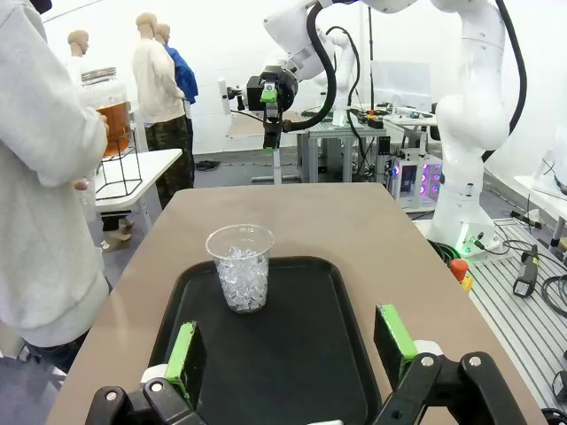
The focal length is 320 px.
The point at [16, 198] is 21.1 cm above the work surface.
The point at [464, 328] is 0.0 cm above the work surface.
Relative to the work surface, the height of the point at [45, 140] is 27.9 cm.
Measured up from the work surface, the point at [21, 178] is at 23.4 cm.
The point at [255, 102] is 26.0 cm above the work surface.
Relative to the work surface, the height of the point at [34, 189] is 21.0 cm.
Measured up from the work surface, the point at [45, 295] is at 5.2 cm.
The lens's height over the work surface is 32.4 cm.
